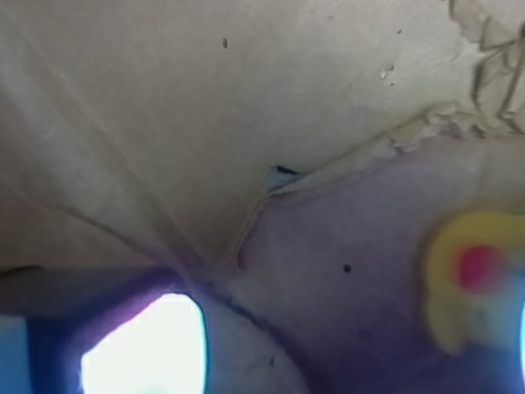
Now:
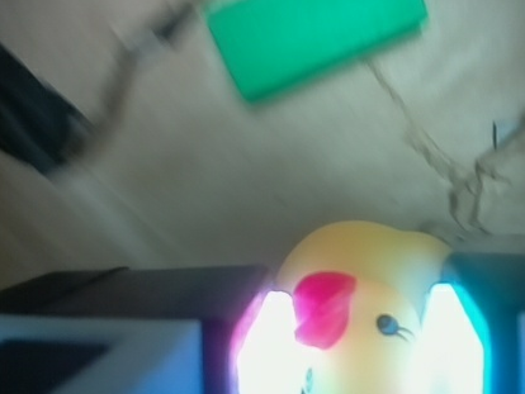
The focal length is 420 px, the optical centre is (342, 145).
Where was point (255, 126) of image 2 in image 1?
out of view
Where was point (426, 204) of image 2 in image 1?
[439, 78]
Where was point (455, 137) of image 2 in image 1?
out of view
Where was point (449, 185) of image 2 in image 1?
[477, 53]
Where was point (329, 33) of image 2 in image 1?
out of view
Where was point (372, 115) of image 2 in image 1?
out of view
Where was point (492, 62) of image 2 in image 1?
out of view
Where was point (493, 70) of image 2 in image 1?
out of view
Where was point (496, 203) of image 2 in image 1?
out of view
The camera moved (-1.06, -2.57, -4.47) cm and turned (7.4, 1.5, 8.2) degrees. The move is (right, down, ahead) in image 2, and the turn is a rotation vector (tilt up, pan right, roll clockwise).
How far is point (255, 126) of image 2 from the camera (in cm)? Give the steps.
In image 1: out of view, so can't triangulate
Depth by eye ≈ 13.8 cm
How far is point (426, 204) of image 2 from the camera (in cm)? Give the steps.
In image 1: (439, 78)
Lens distortion: small
With the camera's turn undone = (439, 78) rotated by (-7.4, -1.5, -8.2) degrees = (420, 121)
Shift in y = 121 - 204 = -83 px
Pixels from centre = 121 - 145 = -24 px
Depth = (focal length × move down - pixels from centre × move ahead) / shift = (420 × (-2.57) - (-24) × (-4.47)) / (-83) = (-1079.4 - 107.28) / (-83) = -1186.68 / (-83) = 14.3 cm
